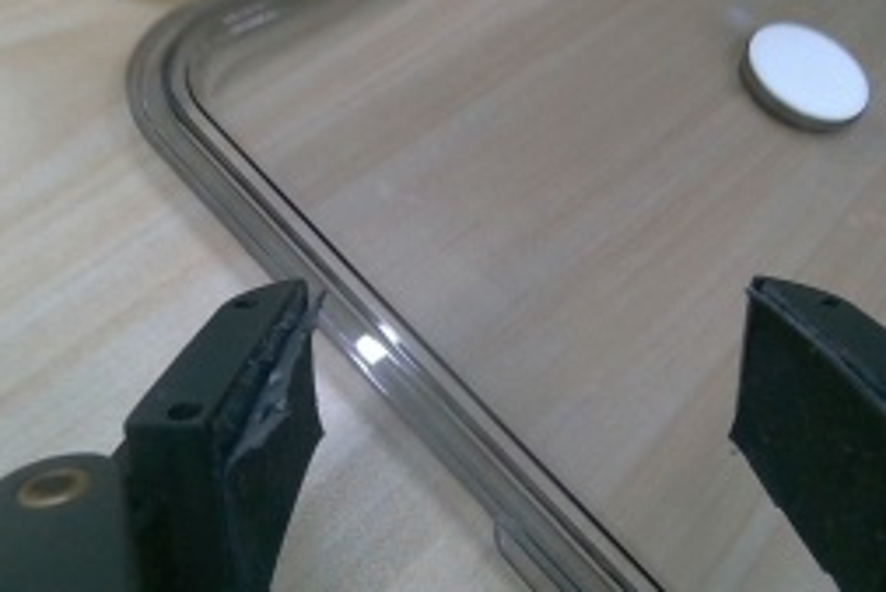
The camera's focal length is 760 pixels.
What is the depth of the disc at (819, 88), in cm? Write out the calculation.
Actual size ~ 3.7 cm
Edges: (746, 40), (860, 115)
Size in the image = sqrt((860 - 746)**2 + (115 - 40)**2) = 136 px
Depth = focal length * actual size / size in the image = 760 * 3.7 / 136 = 20.7 cm
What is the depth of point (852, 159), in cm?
20.5
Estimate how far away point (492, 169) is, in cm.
17.6
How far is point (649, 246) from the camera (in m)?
0.176
